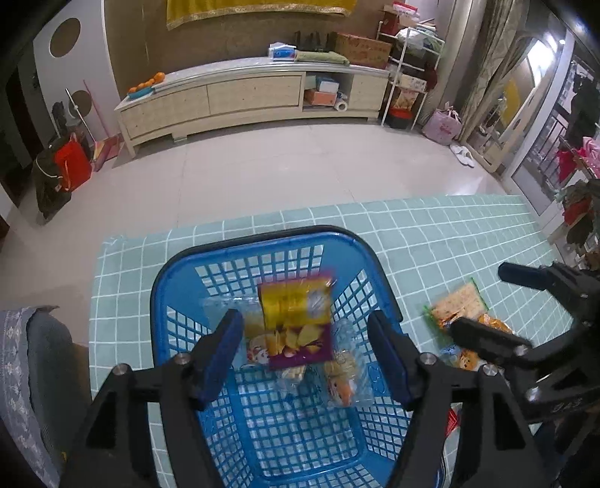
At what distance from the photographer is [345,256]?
19.2 cm

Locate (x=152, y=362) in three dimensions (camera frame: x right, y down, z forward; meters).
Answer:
(-0.188, 0.139, 0.217)

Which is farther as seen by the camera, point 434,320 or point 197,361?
point 434,320

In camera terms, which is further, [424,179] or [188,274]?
[424,179]

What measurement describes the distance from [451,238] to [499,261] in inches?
5.63

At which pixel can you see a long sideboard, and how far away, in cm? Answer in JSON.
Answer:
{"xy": [244, 94], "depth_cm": 104.1}

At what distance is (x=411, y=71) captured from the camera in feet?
3.41

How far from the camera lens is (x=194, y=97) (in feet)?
3.12

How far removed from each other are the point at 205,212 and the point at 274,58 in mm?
968

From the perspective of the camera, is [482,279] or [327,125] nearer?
[482,279]

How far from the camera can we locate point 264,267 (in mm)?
202

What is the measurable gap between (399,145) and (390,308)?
1.50m

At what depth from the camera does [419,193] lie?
1087 millimetres

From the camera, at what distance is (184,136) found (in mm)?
1132

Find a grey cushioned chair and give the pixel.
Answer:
(34, 375)

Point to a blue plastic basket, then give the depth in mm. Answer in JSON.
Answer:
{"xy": [180, 270], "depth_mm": 160}

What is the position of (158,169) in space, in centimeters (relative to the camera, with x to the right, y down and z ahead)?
(-79.9, -45.0, 102.3)

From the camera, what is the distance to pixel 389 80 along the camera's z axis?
114.5 cm

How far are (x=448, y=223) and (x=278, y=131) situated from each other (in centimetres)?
117.1

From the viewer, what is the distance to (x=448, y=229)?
1.217 ft

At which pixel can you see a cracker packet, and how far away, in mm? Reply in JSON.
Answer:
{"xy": [459, 306], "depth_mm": 280}
